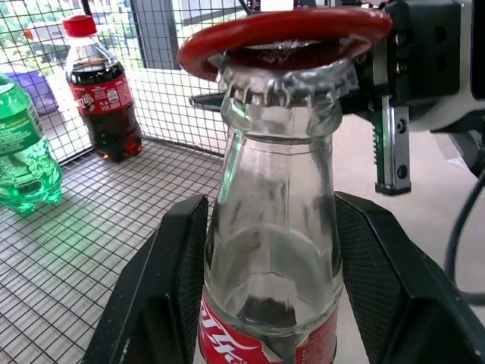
Starting from the red cap seen at (78,26), which way in the image do you go to reach the green plastic bottle: up or down? Return JSON.
=> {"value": "down"}
Would the red cap seen at (78,26) be narrow enough to fit between fingers spread 0.009 m apart? Return JSON.
=> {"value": false}
Tell me which way the green plastic bottle should move sideways to be centred in the frame. Return JSON.
=> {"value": "right"}
